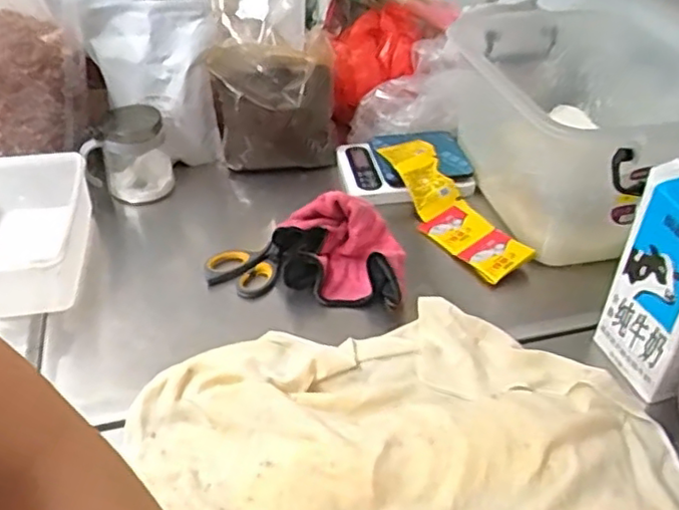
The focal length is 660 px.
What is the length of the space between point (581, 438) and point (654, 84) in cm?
51.0

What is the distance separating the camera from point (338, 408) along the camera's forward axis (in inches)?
23.93

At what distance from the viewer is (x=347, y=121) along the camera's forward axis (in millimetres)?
1013

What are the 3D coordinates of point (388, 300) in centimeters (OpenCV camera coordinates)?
(5.4, 5.0, 72.5)

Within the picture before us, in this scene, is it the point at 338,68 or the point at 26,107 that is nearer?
the point at 26,107

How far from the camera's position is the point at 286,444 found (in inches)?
22.27

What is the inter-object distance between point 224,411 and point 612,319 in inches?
14.91

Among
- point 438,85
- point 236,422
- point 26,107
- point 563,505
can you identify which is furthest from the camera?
point 438,85

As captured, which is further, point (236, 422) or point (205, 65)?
point (205, 65)

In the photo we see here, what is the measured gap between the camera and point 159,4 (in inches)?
33.18

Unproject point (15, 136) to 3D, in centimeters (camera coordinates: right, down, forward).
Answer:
(-41.8, -15.3, 84.6)

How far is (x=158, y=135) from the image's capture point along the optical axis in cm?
86.5

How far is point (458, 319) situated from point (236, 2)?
2.204 ft

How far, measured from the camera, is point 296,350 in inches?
25.94

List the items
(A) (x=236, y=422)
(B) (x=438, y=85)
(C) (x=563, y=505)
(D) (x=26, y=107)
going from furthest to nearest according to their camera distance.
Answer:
(B) (x=438, y=85) → (D) (x=26, y=107) → (A) (x=236, y=422) → (C) (x=563, y=505)

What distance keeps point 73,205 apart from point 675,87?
0.787m

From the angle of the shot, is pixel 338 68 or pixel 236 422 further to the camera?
pixel 338 68

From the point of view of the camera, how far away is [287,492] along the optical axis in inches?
21.17

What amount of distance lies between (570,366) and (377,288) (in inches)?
8.55

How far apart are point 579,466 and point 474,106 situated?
1.729ft

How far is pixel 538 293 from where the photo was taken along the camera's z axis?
744 mm

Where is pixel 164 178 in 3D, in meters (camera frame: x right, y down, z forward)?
(-0.245, -0.108, 0.919)

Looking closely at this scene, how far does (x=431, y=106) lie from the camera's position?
0.942 meters
